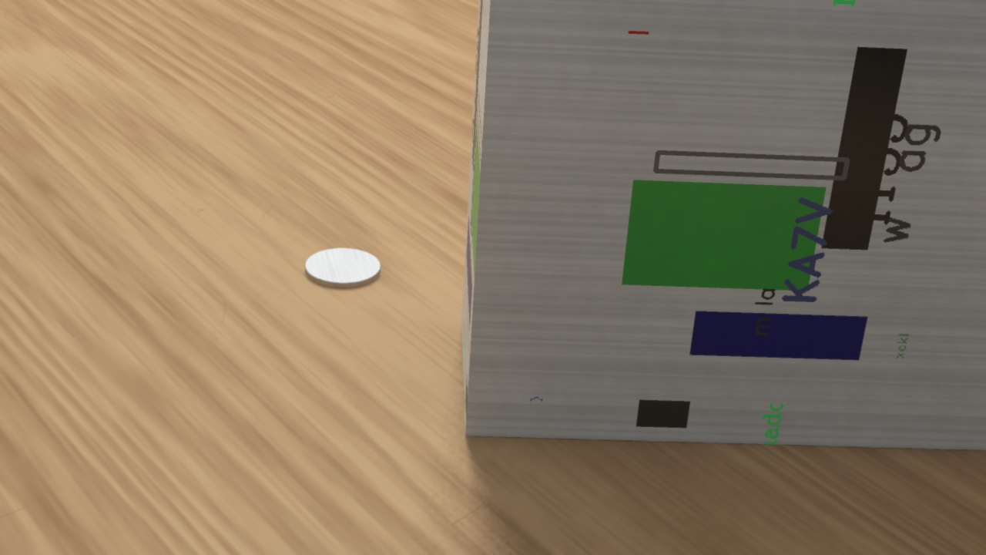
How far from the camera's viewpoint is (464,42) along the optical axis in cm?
66.1

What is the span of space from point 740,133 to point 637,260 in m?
0.04

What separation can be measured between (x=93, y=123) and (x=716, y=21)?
301 mm

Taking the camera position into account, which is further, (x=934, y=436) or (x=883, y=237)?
(x=934, y=436)

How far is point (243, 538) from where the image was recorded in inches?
13.32

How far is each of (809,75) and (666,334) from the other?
2.93 inches

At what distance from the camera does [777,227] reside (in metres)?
0.35

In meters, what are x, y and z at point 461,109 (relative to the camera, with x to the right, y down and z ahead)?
(-0.013, -0.067, 0.587)

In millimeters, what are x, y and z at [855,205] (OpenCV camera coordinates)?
(87, -17, 352)

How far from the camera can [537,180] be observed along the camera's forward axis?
34.6cm

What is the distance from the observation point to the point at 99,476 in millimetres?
356

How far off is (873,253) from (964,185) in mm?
27

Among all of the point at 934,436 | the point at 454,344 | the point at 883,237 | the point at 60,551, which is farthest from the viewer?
the point at 454,344

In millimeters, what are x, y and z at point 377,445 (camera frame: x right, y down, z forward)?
(-30, 43, 375)

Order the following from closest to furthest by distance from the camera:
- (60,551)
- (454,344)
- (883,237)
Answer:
(60,551) < (883,237) < (454,344)

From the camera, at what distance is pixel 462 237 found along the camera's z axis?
48.4cm

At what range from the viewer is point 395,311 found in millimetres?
437

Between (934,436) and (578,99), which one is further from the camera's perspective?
(934,436)

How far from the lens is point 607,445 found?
0.38 m

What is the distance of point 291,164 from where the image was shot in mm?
529

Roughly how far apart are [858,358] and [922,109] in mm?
68

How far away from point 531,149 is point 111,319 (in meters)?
0.15
